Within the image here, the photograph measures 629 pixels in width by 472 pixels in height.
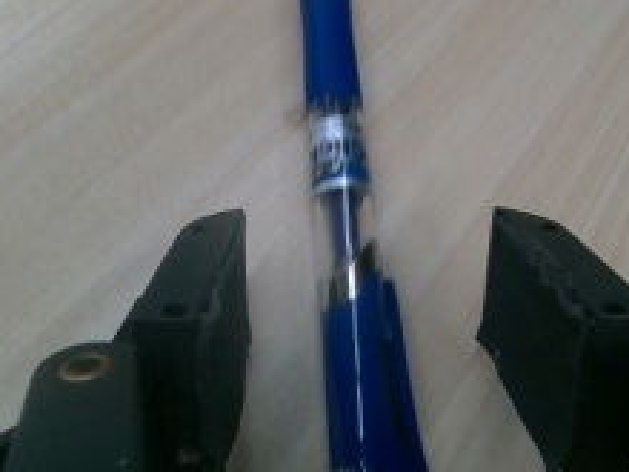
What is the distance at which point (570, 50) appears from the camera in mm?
152

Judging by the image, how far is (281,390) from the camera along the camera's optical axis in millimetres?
110

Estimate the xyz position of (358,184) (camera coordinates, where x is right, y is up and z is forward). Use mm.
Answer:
(9, 10, 121)

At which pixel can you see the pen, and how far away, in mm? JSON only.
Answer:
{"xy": [341, 233], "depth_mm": 118}

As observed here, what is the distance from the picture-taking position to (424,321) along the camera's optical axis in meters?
0.118

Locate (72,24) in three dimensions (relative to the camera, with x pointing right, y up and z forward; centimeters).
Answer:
(-5.5, 4.8, 13.9)

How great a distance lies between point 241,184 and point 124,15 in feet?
0.172

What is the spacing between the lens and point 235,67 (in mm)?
139

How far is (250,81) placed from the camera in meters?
0.137

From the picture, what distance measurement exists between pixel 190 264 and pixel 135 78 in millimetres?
71

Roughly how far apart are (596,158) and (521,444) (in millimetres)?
66

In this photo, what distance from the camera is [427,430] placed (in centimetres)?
10.9

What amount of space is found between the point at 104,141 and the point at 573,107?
0.346 ft

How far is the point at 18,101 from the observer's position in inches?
5.09

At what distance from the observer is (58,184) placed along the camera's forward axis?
122 millimetres

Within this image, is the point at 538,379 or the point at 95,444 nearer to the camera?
the point at 95,444

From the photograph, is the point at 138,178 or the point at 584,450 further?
the point at 138,178
